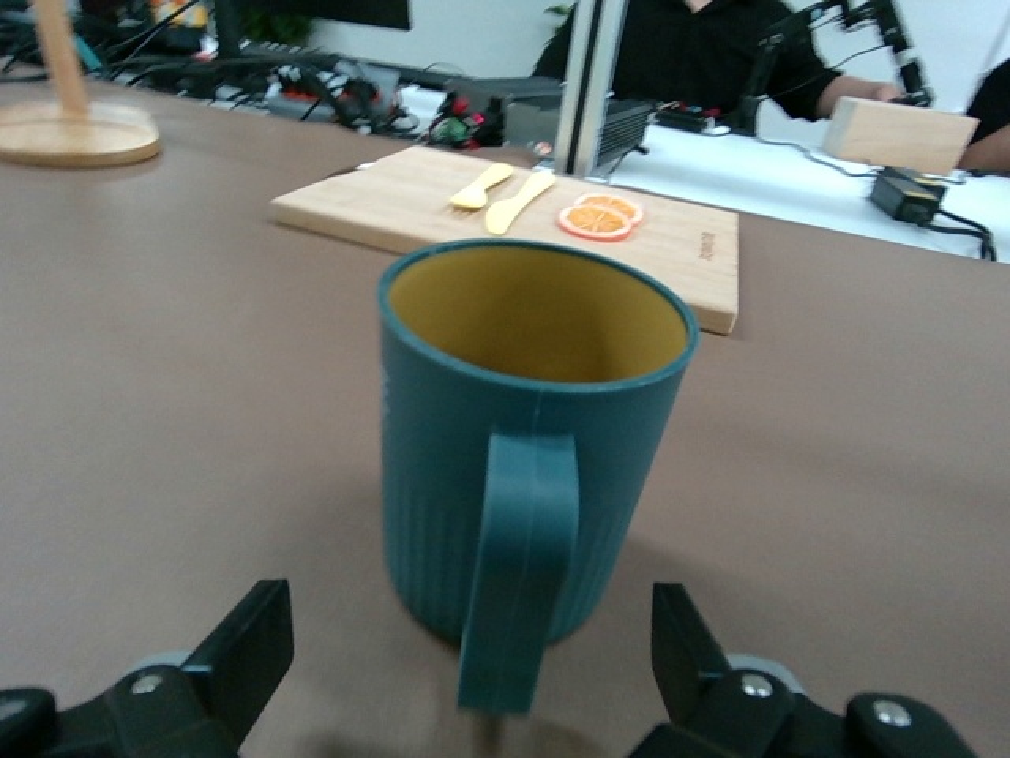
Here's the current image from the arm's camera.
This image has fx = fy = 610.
Suppose a laser rangefinder on the camera measures both. Which reflection returns later, the teal cup or the wooden mug tree?
[a] the teal cup [b] the wooden mug tree
=> b
If the teal cup and the wooden mug tree swapped places, would the teal cup look smaller to the camera afterward?
[a] no [b] yes
=> b
If the screen darkens row by row starting at the bottom, which of the wooden mug tree or the teal cup goes dark first?
[a] the wooden mug tree [b] the teal cup
=> b
If the wooden mug tree were knocked straight sideways toward the closer of the photo's left and right edges, which edge would it head for, left or right?
[a] left [b] right
=> a
To slide the wooden mug tree away from the teal cup, which way do I push it, left or right, from the camera's view?
[a] right [b] left
=> b
